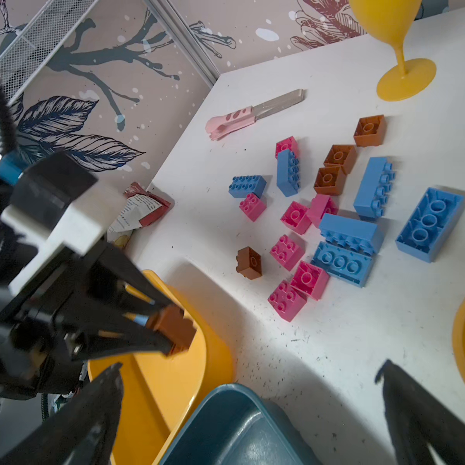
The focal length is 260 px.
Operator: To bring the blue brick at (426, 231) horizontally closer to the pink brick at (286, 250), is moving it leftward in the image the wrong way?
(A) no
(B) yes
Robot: A
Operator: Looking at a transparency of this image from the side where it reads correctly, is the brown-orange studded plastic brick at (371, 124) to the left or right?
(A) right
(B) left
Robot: A
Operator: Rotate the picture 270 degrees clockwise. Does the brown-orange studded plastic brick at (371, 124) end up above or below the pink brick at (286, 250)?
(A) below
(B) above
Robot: B
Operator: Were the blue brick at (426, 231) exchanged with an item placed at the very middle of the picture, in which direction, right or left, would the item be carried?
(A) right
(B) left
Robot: A
